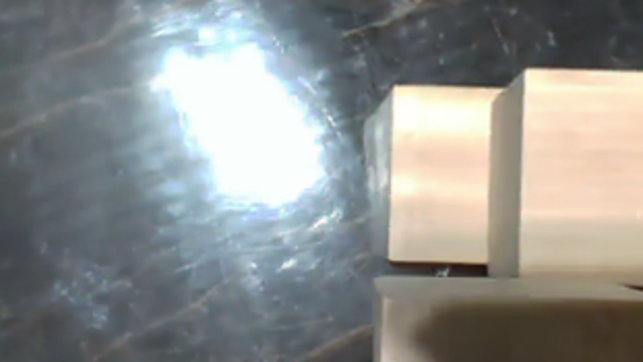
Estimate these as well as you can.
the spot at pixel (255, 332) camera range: 0.363 m
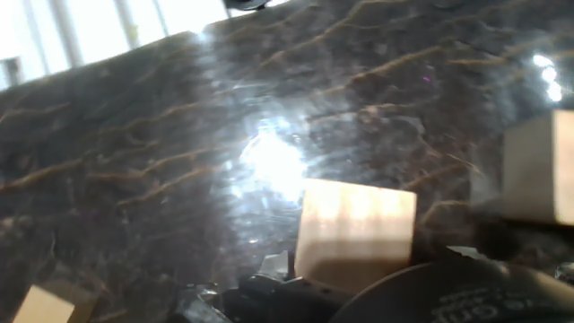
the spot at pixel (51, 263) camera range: 0.268 m
